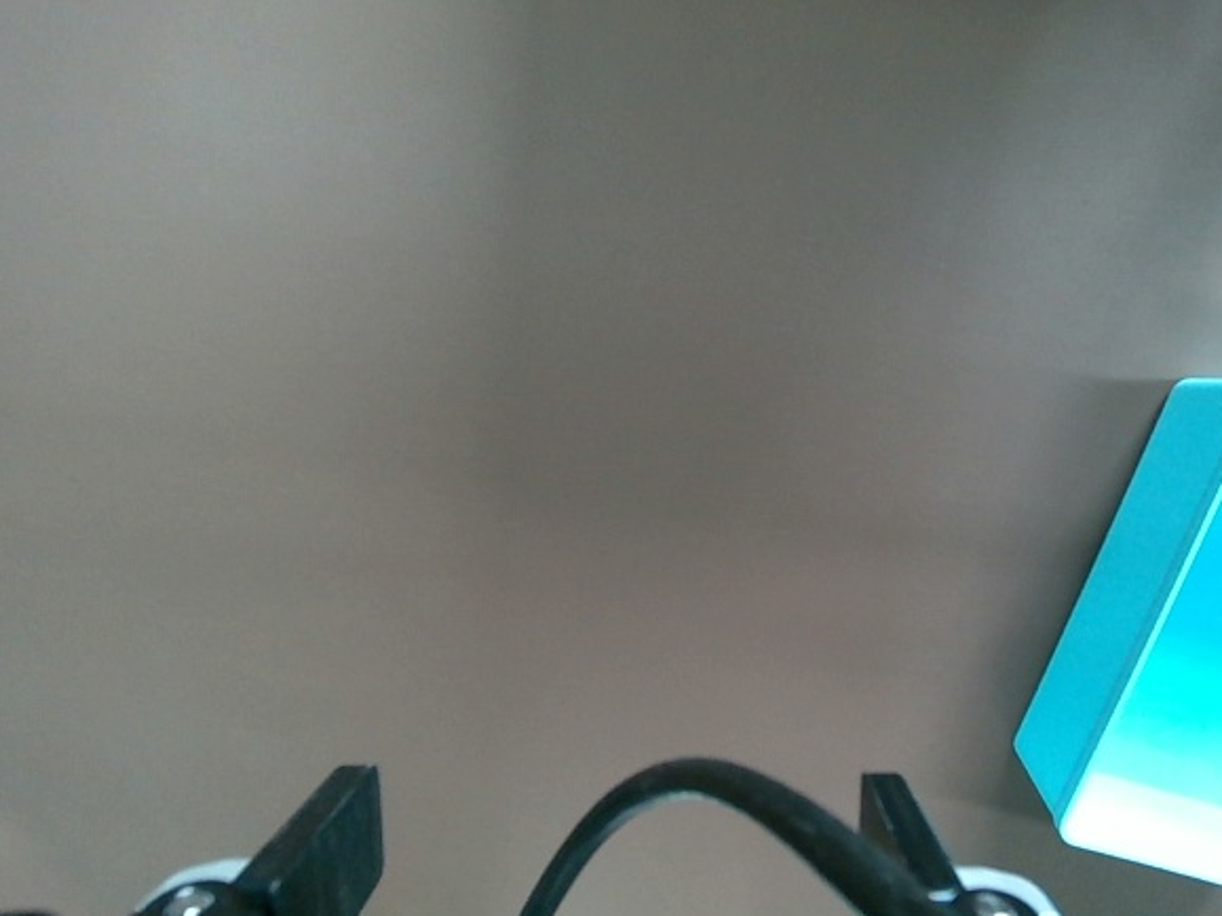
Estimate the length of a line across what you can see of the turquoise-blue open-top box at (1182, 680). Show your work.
Physical size ≈ 32.2 cm
Endpoints: (1182, 380), (1182, 872)
Size in the image = 872 - 380 = 492 px
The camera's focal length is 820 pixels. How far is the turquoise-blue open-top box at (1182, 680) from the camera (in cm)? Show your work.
Depth = focal length · physical size / size in the image = 820 · 32.2 / 492 = 53.7 cm
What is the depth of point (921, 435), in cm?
52.9
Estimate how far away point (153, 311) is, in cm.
50.4
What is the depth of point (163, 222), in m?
0.492
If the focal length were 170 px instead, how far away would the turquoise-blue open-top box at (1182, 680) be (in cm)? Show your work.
Depth = focal length · physical size / size in the image = 170 · 32.2 / 492 = 11.1 cm
